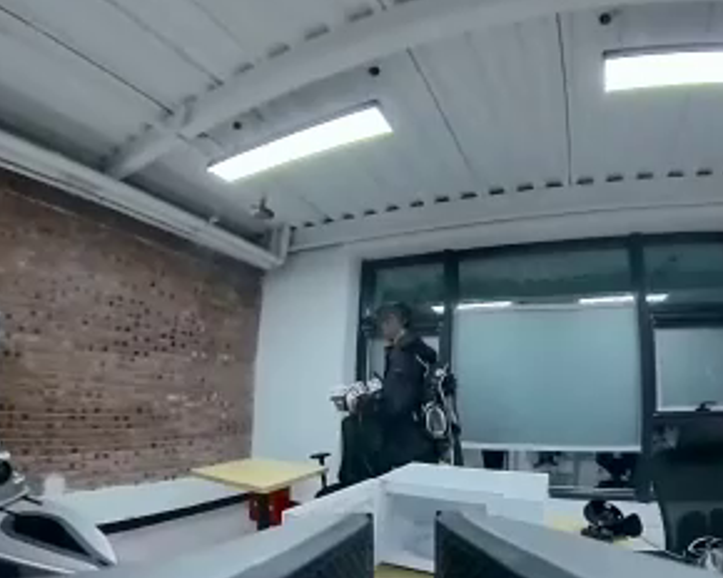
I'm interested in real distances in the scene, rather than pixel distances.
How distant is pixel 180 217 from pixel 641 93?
3.354 meters

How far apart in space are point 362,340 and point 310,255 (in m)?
1.066

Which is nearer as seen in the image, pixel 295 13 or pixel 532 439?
pixel 295 13

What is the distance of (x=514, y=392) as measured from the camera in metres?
3.036

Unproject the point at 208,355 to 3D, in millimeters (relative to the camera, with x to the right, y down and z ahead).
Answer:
(-1494, 619, 3548)

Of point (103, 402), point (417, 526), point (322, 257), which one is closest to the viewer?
point (417, 526)

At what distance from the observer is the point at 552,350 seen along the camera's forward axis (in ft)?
9.763

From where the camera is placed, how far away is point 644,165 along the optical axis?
2351 mm

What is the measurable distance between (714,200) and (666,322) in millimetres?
1070

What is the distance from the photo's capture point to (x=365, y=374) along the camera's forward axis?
3752 mm

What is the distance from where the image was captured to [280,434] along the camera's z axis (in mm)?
3710

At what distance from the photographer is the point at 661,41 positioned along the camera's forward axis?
1.384 meters

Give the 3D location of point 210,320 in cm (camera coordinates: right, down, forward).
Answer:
(-148.2, 28.8, 362.3)

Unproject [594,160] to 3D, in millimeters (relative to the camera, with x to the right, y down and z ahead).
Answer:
(1688, -986, 2434)

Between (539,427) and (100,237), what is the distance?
12.843ft

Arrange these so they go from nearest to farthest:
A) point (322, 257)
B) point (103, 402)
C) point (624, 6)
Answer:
point (624, 6) < point (103, 402) < point (322, 257)

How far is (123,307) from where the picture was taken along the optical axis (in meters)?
2.868

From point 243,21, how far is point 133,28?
0.606 meters

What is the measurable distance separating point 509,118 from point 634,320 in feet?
6.475

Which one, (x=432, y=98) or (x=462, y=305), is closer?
(x=432, y=98)

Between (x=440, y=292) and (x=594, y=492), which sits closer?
(x=594, y=492)

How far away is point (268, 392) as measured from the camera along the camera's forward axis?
12.799ft

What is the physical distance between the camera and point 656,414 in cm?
236.7
